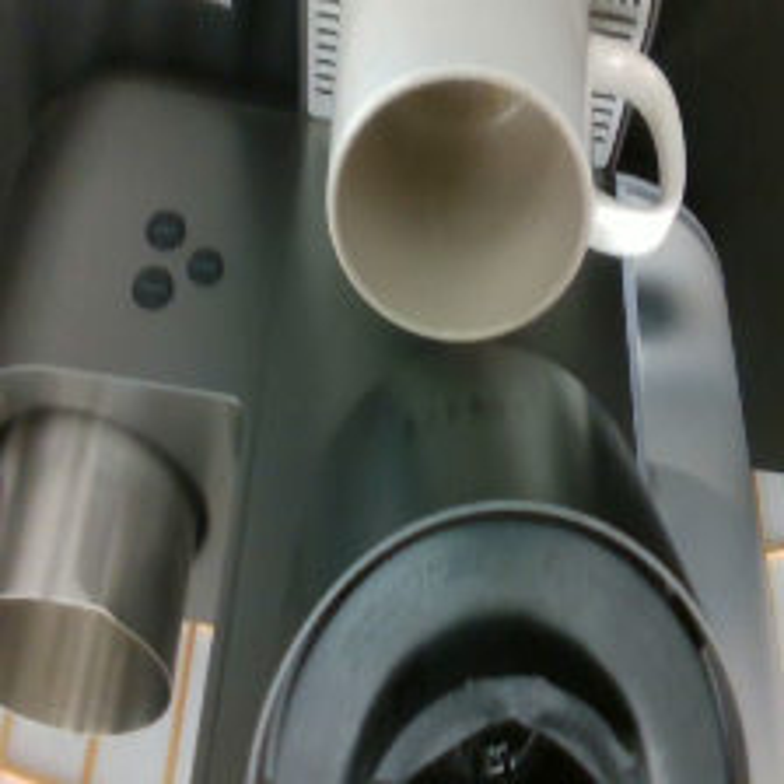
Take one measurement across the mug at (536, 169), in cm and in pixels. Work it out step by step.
Physical size ≈ 13.5 cm
Edges: (330, 169), (684, 169)
Apparent size = 684 - 330 = 354 px
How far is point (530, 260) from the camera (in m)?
0.342
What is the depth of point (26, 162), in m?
0.399
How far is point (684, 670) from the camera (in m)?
0.172
